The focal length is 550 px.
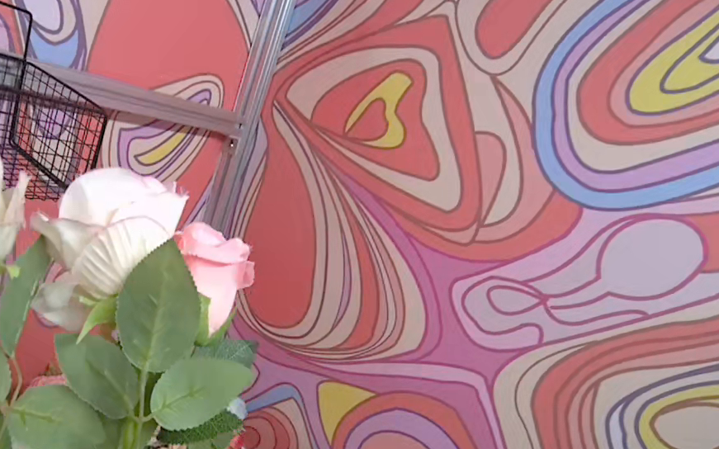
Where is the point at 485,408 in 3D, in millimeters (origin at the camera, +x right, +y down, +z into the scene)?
(159, 230, 769)

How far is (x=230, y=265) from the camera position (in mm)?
285

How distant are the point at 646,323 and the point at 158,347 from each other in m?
0.610

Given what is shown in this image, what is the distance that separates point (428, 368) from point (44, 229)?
2.107 ft

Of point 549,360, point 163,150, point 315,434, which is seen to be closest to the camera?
point 549,360

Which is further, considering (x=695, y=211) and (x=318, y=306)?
(x=318, y=306)

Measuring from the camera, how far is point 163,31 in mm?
758

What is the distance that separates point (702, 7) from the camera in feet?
2.292

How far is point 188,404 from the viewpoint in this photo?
0.256 metres

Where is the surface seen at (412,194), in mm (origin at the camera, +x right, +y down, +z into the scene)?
(63, -33, 819)

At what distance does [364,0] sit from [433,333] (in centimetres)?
44.6

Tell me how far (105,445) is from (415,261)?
0.600 m

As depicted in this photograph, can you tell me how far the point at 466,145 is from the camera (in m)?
0.790

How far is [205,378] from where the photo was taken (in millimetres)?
256

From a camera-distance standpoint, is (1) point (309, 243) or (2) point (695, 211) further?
(1) point (309, 243)

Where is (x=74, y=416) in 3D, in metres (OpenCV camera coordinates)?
(-0.143, 0.090, 0.249)

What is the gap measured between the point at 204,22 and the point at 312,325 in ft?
1.481

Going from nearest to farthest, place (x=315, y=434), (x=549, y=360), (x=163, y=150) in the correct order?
(x=549, y=360), (x=163, y=150), (x=315, y=434)

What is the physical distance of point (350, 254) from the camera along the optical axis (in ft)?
2.815

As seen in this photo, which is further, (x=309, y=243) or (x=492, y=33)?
(x=309, y=243)

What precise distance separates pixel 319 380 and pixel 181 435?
2.062 feet

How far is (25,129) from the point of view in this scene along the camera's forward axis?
0.610m

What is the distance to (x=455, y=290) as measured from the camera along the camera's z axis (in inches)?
31.12
